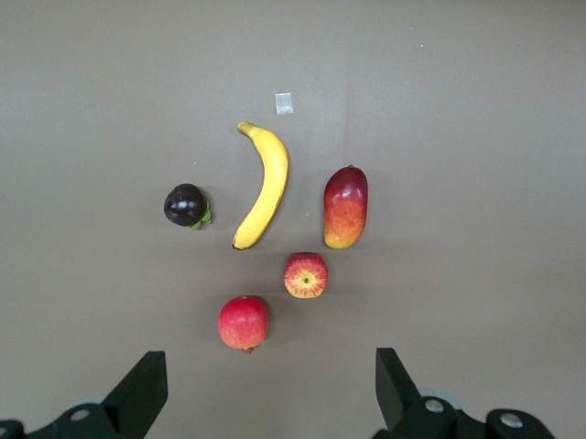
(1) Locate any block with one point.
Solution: no block visible
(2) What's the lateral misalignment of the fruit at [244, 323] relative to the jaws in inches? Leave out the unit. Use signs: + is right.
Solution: -2.6
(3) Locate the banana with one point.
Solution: [264, 186]
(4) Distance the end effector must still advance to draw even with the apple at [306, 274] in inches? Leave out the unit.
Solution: 13.3
